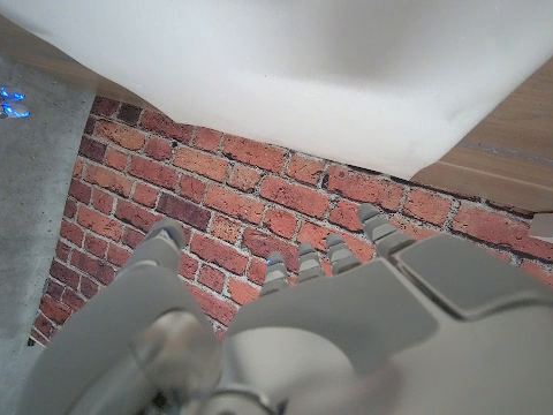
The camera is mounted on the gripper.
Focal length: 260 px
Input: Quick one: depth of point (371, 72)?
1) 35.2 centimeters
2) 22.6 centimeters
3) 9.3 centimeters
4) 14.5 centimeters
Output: 2)
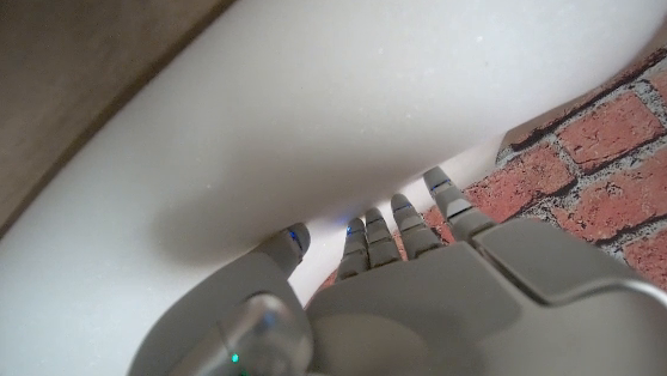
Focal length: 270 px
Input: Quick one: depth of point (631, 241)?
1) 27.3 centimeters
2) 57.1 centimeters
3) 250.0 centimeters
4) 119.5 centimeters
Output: 1)
